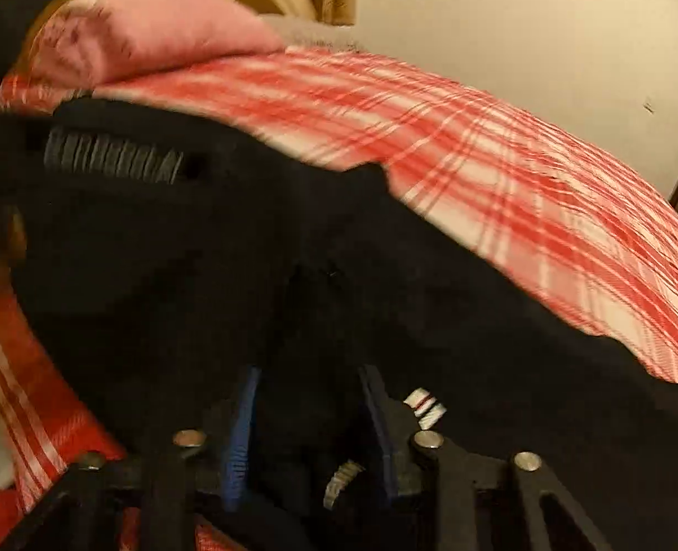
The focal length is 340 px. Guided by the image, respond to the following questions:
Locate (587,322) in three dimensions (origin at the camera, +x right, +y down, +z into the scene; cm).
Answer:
(18.5, 3.2, 20.1)

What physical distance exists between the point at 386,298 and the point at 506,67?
214.6 centimetres

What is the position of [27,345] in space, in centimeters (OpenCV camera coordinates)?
(-16.9, 3.8, 12.6)

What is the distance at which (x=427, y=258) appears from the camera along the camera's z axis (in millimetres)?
190

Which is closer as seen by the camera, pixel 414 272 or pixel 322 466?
pixel 322 466

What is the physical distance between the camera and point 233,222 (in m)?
0.16

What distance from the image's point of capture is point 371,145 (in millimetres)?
351

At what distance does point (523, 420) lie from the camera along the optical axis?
0.410 ft

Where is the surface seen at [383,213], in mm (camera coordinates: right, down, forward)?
(28, -38, 211)

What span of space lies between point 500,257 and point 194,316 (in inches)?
8.60

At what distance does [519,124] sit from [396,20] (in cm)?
131.1

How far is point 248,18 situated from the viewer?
669 mm

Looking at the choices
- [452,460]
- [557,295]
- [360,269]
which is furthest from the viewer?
[557,295]

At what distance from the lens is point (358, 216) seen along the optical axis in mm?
201

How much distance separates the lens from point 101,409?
0.11 metres

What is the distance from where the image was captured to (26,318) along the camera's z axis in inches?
5.24

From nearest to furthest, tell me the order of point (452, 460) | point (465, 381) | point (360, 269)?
point (452, 460) < point (465, 381) < point (360, 269)

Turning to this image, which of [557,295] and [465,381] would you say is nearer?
[465,381]

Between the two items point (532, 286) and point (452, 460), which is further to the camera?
point (532, 286)

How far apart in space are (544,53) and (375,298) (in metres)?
2.27

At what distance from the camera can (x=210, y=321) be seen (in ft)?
0.43

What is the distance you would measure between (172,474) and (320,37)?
1361 millimetres

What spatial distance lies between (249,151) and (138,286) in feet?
0.41
